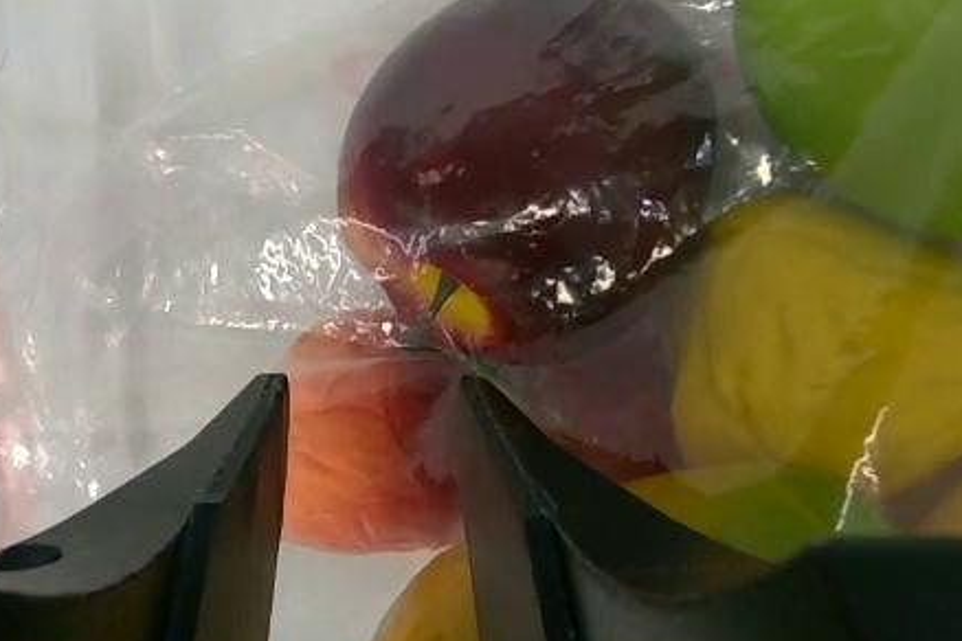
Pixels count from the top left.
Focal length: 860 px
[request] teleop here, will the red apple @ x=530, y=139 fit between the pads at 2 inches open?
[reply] no
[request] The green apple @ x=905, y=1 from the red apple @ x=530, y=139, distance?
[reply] Approximately 2.3 inches.
